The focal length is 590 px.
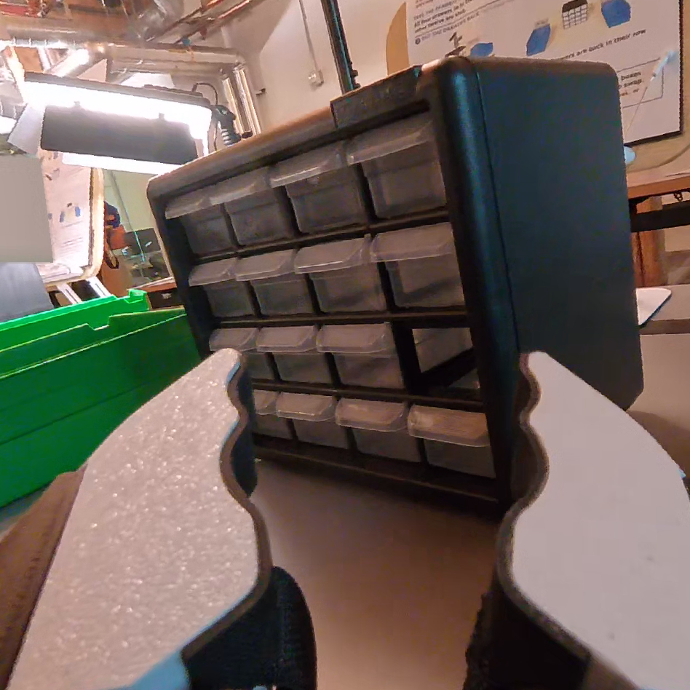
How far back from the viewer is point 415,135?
252 millimetres

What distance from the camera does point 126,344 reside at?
55.8 cm

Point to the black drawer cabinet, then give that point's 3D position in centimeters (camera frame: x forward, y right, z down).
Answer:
[556, 223], at (28.3, 10.3, -5.6)

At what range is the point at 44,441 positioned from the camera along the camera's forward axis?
0.51 m

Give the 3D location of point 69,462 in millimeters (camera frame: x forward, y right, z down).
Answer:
(527, -240, 109)

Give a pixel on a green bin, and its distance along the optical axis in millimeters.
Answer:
(11, 405), 485 millimeters

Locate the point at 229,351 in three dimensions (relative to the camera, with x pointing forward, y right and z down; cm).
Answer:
(12.5, -2.4, 0.3)

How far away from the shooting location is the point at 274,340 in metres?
0.38

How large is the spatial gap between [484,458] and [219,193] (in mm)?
219

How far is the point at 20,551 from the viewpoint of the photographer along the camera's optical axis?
78 mm

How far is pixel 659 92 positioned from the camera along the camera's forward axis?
0.52 metres

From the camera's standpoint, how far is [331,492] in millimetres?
376

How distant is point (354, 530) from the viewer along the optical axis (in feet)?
1.05
